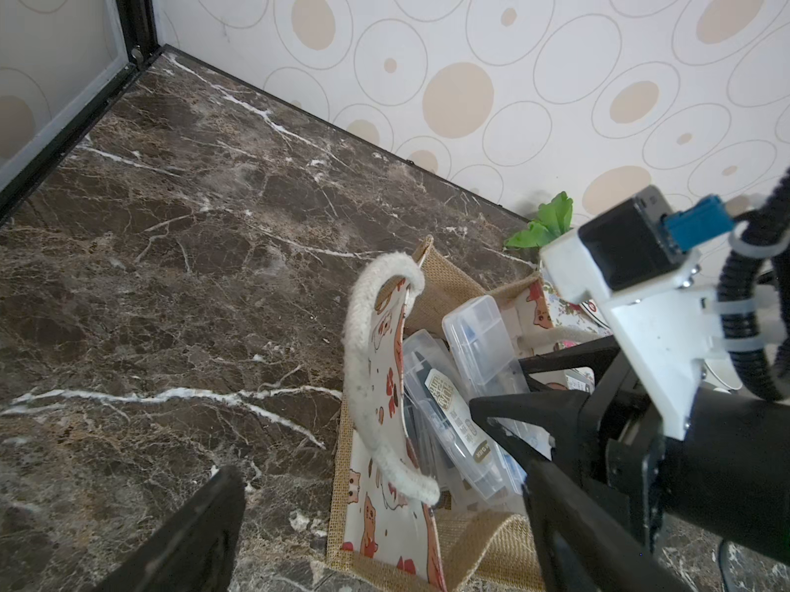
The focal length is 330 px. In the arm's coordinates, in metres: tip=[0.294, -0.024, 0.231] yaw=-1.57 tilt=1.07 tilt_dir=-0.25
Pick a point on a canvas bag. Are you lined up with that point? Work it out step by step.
Canvas bag: pixel (383, 527)
Spot straight below the gripper: (270, 503)
Offset right in the image ≈ 0.068 m
Offset up in the image ≈ -0.014 m
Image right, in the arm's axes = (cos(yaw), sin(yaw)) = (cos(-1.57), sin(-1.57)) = (0.001, -1.000)
Image up, in the arm's axes = (-sin(yaw), cos(yaw)) = (1.000, 0.001)
Move = offset right · image right + offset up · image up = 0.068 · (0.001, -1.000) + (-0.014) · (1.000, 0.001) = (-0.014, -0.068) m
Target = tip + move = (0.294, -0.024) + (-0.014, -0.068) = (0.280, -0.092) m
Length of the move = √((-0.014)² + (-0.068)²) = 0.069 m
Lined up (within 0.02 m)? 0.069 ≥ 0.02, so no
